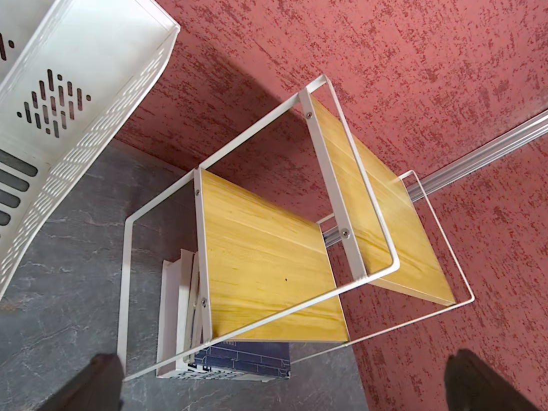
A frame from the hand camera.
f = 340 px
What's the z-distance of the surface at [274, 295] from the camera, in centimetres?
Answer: It's 45.3 centimetres away.
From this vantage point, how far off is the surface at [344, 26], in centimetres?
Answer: Somewhere near 48.3 centimetres.
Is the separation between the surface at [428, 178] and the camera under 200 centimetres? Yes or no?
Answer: yes
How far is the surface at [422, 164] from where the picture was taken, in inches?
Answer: I'd say 33.7 inches.
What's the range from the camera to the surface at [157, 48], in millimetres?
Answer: Depth: 339 millimetres.
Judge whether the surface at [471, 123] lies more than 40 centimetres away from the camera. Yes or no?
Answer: yes
